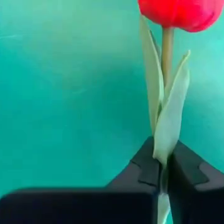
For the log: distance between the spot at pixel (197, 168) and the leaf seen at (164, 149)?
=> ~2.1cm
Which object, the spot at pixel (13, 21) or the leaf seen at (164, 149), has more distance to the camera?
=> the spot at pixel (13, 21)
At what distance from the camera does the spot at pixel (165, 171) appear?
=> ~8.4cm
